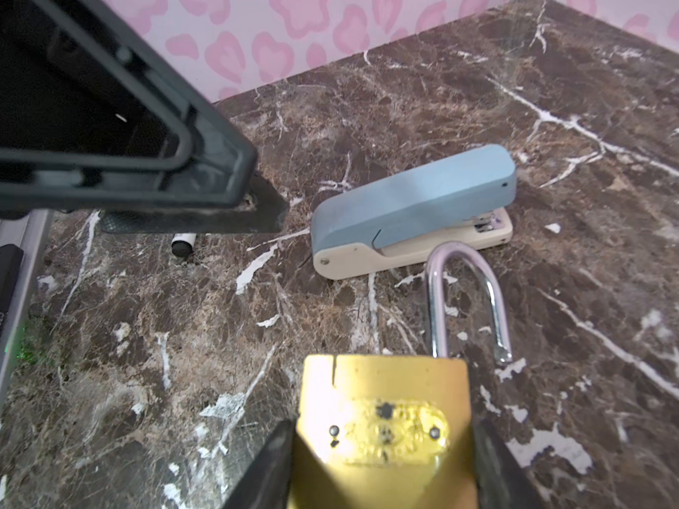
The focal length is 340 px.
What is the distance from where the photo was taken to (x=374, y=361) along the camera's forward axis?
3.54 inches

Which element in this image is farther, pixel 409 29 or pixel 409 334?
pixel 409 29

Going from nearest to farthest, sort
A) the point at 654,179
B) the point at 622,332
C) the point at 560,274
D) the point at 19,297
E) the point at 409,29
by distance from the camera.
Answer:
1. the point at 622,332
2. the point at 560,274
3. the point at 654,179
4. the point at 19,297
5. the point at 409,29

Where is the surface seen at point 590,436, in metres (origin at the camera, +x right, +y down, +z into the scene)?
(0.137, 0.093, 0.169)

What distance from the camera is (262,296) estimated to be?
0.885ft

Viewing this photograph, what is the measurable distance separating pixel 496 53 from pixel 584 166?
222mm

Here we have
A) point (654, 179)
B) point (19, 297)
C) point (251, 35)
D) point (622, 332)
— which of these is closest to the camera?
point (622, 332)

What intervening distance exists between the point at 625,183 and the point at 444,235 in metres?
0.168

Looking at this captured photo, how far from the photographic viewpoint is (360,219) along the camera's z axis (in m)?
0.223

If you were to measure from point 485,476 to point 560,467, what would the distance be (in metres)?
0.142

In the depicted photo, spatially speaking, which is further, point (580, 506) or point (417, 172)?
point (417, 172)

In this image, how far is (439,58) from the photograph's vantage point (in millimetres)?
429

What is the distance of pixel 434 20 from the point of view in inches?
21.49

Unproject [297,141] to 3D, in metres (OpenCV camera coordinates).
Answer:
(-0.044, -0.117, 0.378)

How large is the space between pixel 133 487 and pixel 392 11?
0.611 metres

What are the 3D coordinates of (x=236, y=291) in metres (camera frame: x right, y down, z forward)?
(-0.079, 0.027, 0.278)

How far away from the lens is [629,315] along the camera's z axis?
198mm

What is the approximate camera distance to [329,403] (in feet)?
0.287

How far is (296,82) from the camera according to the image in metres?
0.460

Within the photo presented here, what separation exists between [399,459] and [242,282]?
0.222 m

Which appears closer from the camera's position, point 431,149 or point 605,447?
point 605,447

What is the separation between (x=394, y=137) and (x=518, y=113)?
5.30 inches

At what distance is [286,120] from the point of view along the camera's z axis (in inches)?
16.12
